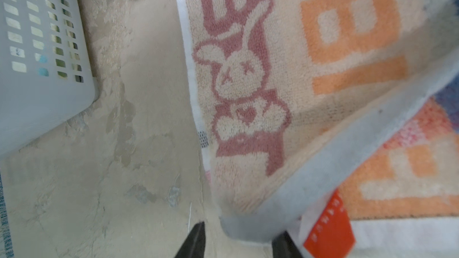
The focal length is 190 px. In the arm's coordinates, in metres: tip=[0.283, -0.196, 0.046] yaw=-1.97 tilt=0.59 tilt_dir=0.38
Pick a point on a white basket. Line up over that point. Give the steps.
White basket: pixel (35, 86)
Spot straight below the gripper: (258, 187)
Gap right in the picture ≈ -0.156 m
Gap up in the picture ≈ 0.061 m
Picture right, in the arm's axes = (cos(yaw), sin(yaw)) = (cos(-1.97), sin(-1.97)) = (-0.389, -0.921)
Picture up, in the arm's axes = (-sin(yaw), cos(yaw)) = (0.921, -0.389)
Move = gap right * picture right + gap up * picture up = -0.156 * (-0.389, -0.921) + 0.061 * (0.921, -0.389) = (0.117, 0.120) m
Target = tip + move = (0.283, -0.196) + (0.117, 0.120) = (0.400, -0.076) m
Length of the move = sqrt(0.117^2 + 0.120^2) = 0.168 m
Lined up already (within 0.02 m)? 0.168 >= 0.02, so no
